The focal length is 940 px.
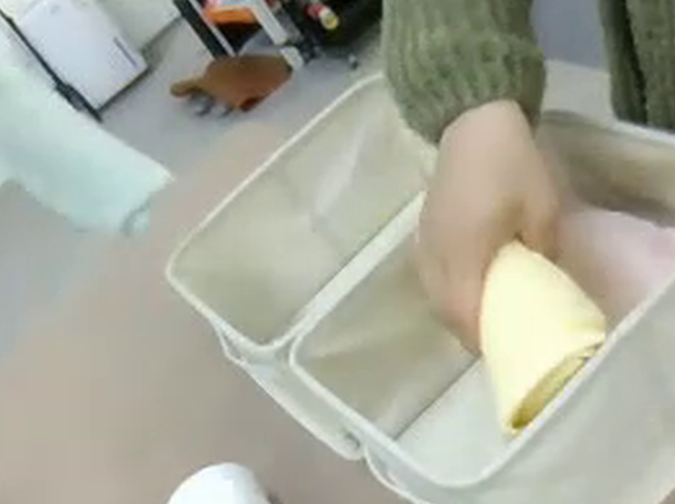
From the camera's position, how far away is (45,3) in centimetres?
407.4

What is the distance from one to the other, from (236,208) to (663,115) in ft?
1.245

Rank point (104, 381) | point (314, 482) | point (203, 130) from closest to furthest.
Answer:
point (314, 482) < point (104, 381) < point (203, 130)

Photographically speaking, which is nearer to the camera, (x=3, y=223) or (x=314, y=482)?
(x=314, y=482)

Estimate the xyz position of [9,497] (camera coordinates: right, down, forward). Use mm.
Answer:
(-362, 259, 963)

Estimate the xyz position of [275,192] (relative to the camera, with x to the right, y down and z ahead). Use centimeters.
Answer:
(-5.7, -5.6, 86.6)

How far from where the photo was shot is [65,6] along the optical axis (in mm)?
4130

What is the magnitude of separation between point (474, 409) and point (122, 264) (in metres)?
0.621

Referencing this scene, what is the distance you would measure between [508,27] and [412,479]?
290 mm

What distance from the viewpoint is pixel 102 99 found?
14.286 feet

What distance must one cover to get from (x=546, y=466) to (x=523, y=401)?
3.8cm

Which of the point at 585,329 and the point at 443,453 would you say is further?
the point at 443,453

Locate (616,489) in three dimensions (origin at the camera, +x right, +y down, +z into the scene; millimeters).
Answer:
(170, 141, 540)

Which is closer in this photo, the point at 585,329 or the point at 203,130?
the point at 585,329

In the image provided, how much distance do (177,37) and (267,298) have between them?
3.851 metres

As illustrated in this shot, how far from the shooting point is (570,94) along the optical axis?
2516 mm

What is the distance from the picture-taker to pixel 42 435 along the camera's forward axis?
1012 mm

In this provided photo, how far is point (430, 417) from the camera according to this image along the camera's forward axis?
2.374ft

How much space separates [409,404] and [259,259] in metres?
0.230

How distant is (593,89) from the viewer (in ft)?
8.155

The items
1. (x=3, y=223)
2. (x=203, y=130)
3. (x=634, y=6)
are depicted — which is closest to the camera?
(x=634, y=6)

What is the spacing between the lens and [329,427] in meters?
0.737

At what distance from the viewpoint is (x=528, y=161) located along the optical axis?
56.0 centimetres
